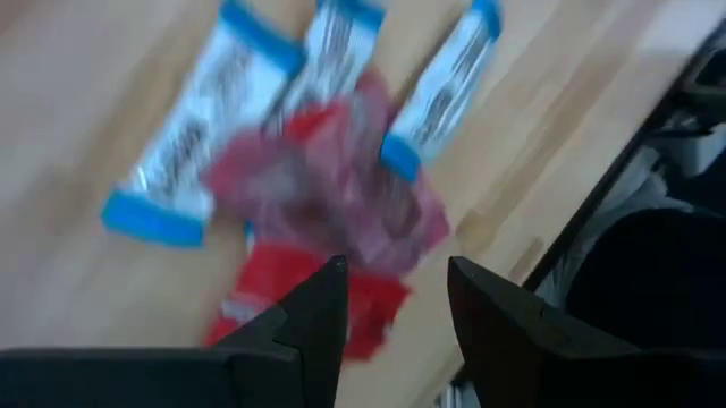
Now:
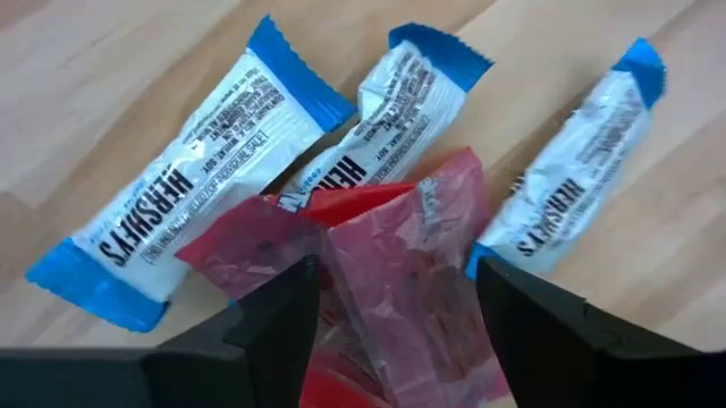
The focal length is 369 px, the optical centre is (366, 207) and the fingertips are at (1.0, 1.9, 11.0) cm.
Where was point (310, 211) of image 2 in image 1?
[294, 131]
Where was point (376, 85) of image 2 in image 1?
[315, 37]
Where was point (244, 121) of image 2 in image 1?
[232, 77]
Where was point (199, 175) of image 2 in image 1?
[211, 120]
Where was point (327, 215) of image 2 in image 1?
[303, 132]
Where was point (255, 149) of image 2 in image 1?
[245, 95]
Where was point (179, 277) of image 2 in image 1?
[211, 198]
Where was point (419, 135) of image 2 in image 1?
[351, 64]
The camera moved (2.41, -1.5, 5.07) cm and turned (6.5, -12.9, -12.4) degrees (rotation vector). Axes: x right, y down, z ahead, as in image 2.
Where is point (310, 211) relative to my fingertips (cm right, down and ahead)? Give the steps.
Same point in image 1: (294, 131)
Lens distortion: small
With the camera's turn undone = (294, 131) rotated by (-6.5, 12.9, 12.4) degrees = (391, 170)
Parallax in x = 391 - 310 = 81 px
Pixels from centre = 391 - 366 = 25 px
Depth = (focal length * move right - pixels from centre * move ahead) / parallax = (369 * 2.41 - 25 * 5.07) / 81 = (889.29 - 126.75) / 81 = 762.54 / 81 = 9.4 cm
Right of the camera = (x - centre x) * depth / focal length = (310 - 366) * 9.4 / 369 = -1.4 cm
Down from the camera = (y - centre y) * depth / focal length = (211 - 207) * 9.4 / 369 = 0.1 cm
From the fingertips = (right, down, depth) - fingertips = (-1.4, 0.1, 9.4) - (1.0, 1.9, 11.0) = (-2.4, -1.8, -1.6) cm
Between the fingers? no
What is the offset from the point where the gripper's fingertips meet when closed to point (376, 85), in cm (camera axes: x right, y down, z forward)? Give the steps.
Same point in image 1: (315, 37)
Lens distortion: small
With the camera's turn undone = (315, 37) rotated by (-6.5, 12.9, 12.4) degrees = (430, 87)
Parallax in x = 430 - 376 = 54 px
Pixels from centre = 430 - 366 = 64 px
Depth = (focal length * move right - pixels from centre * move ahead) / parallax = (369 * 2.41 - 64 * 5.07) / 54 = (889.29 - 324.48) / 54 = 564.81 / 54 = 10.5 cm
Right of the camera = (x - centre x) * depth / focal length = (376 - 366) * 10.5 / 369 = 0.3 cm
Down from the camera = (y - centre y) * depth / focal length = (85 - 207) * 10.5 / 369 = -3.5 cm
From the fingertips = (right, down, depth) - fingertips = (0.3, -3.5, 10.5) - (1.0, 1.9, 11.0) = (-0.7, -5.4, -0.5) cm
Between the fingers? no
